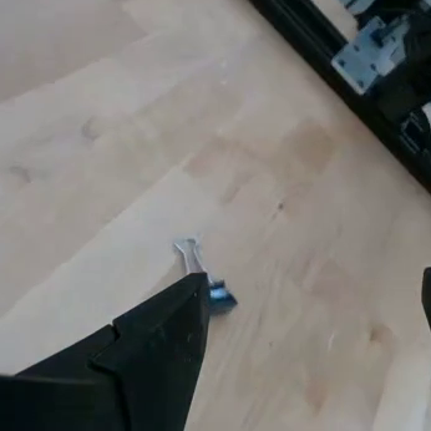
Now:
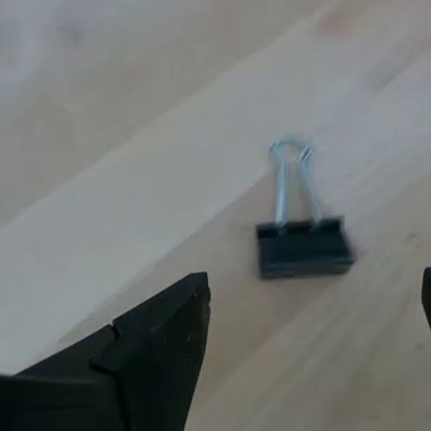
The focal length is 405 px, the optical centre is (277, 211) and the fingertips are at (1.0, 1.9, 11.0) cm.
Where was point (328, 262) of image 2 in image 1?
[223, 304]
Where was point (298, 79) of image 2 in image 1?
[181, 201]
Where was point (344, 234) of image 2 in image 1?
[227, 289]
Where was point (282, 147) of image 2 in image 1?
[182, 243]
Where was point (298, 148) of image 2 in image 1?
[191, 243]
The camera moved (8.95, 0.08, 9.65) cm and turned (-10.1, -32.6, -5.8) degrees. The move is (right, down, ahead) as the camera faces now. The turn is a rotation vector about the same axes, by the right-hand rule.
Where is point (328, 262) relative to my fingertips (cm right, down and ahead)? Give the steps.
In image 1: (223, 304)
Lens distortion: small
Corrected for the turn = (223, 304) rotated by (10.1, 32.6, 5.8) degrees = (458, 240)
Disparity in x = 458 - 328 = 130 px
Pixels from centre = 458 - 277 = 181 px
Depth = (focal length × move right - pixels from centre × move ahead) / disparity = (405 × 8.95 - 181 × 9.65) / 130 = (3624.75 - 1746.65) / 130 = 1878.1 / 130 = 14.4 cm
Right of the camera = (x - centre x) × depth / focal length = (328 - 277) × 14.4 / 405 = 1.8 cm
Down from the camera = (y - centre y) × depth / focal length = (262 - 211) × 14.4 / 405 = 1.8 cm
Offset = (right, down, depth) - fingertips = (1.8, 1.8, 14.4) - (1.0, 1.9, 11.0) = (0.8, -0.1, 3.4) cm
Would closing now pinch that exact spot? no
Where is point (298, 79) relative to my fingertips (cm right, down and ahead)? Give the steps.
In image 1: (181, 201)
Lens distortion: small
Corrected for the turn = (181, 201) rotated by (10.1, 32.6, 5.8) degrees = (425, 127)
Disparity in x = 425 - 298 = 127 px
Pixels from centre = 425 - 277 = 148 px
Depth = (focal length × move right - pixels from centre × move ahead) / disparity = (405 × 8.95 - 148 × 9.65) / 127 = (3624.75 - 1428.2) / 127 = 2196.55 / 127 = 17.3 cm
Right of the camera = (x - centre x) × depth / focal length = (298 - 277) × 17.3 / 405 = 0.9 cm
Down from the camera = (y - centre y) × depth / focal length = (79 - 211) × 17.3 / 405 = -5.6 cm
Offset = (right, down, depth) - fingertips = (0.9, -5.6, 17.3) - (1.0, 1.9, 11.0) = (-0.1, -7.5, 6.3) cm
Would closing now pinch that exact spot? no
